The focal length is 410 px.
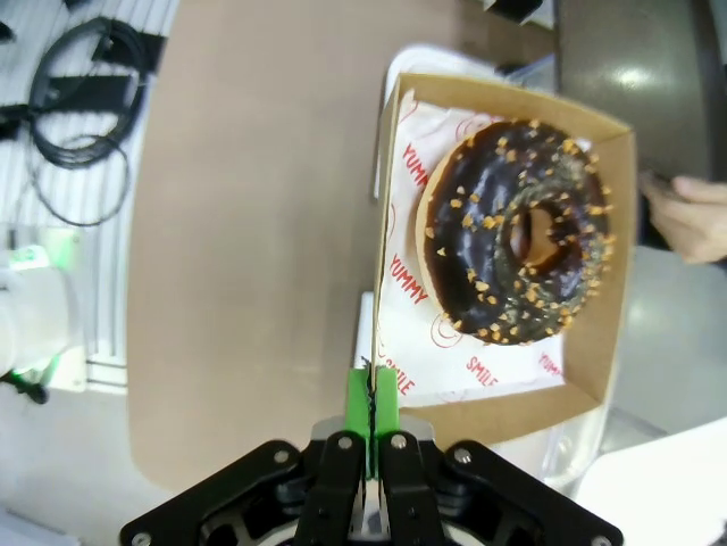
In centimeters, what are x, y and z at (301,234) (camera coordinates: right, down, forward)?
(-6.6, -5.0, 42.8)

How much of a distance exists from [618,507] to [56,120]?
123.2 centimetres

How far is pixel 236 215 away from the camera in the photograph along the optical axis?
409 millimetres

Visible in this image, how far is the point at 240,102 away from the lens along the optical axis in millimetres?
394

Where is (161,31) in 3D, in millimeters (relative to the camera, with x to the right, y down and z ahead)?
(-300, -373, 478)

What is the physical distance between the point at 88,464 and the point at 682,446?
164.5 centimetres

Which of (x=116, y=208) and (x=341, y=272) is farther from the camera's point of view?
(x=116, y=208)

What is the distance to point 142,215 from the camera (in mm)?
384

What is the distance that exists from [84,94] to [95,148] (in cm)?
8.7

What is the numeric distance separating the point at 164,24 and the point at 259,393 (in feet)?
1.78

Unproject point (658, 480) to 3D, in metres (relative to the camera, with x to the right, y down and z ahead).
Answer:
(0.667, 0.448, 0.682)

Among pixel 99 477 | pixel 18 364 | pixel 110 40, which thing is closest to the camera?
pixel 18 364

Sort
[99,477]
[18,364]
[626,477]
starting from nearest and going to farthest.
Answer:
1. [18,364]
2. [626,477]
3. [99,477]

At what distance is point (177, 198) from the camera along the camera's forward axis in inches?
15.42

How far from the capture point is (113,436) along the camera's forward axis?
1016mm

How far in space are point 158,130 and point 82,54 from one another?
0.939ft

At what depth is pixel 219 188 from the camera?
1.315ft

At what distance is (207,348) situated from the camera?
0.42 m

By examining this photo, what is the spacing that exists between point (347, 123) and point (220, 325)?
10.07 inches

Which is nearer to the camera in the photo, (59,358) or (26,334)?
(26,334)

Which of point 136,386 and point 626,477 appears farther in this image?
point 626,477

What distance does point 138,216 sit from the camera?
383mm

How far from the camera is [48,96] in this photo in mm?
434
